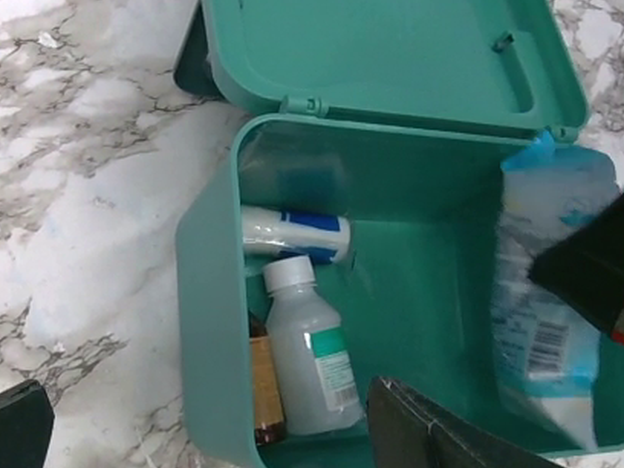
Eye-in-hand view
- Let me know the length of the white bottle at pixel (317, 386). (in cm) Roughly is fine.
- 10 centimeters
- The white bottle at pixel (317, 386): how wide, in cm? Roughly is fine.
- 4 centimeters
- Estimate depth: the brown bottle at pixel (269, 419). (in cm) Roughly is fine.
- 32 centimeters
